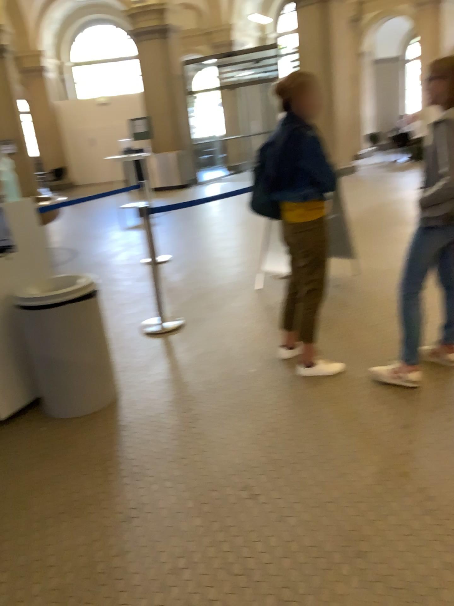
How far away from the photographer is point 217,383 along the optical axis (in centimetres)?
304

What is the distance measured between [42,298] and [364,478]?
5.95ft

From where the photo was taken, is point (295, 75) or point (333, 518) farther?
point (295, 75)

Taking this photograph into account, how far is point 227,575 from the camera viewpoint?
5.65 feet

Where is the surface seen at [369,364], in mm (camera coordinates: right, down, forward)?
(853, 383, 3061)

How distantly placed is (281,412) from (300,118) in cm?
153

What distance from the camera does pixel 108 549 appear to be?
74.6 inches

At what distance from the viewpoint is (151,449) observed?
2.47 meters

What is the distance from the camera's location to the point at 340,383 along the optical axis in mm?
2871

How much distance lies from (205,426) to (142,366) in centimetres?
93

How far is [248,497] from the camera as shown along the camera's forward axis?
2082 mm

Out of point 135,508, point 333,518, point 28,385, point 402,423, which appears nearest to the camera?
point 333,518

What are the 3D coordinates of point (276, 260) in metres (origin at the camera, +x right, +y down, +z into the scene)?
(0.48, -0.40, 4.96)

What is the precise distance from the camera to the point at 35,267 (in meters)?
3.06

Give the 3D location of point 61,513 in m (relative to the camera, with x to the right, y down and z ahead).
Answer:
(-0.69, 0.88, 2.11)

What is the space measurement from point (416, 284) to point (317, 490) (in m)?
1.25

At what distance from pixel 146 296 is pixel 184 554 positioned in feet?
10.3

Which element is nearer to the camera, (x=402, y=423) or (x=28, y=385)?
(x=402, y=423)

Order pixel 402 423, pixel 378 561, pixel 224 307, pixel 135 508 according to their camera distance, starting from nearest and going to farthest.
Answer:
1. pixel 378 561
2. pixel 135 508
3. pixel 402 423
4. pixel 224 307

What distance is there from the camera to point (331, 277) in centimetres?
475

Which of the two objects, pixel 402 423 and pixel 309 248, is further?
pixel 309 248

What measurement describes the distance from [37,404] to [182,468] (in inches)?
46.8

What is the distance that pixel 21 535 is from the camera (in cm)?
202
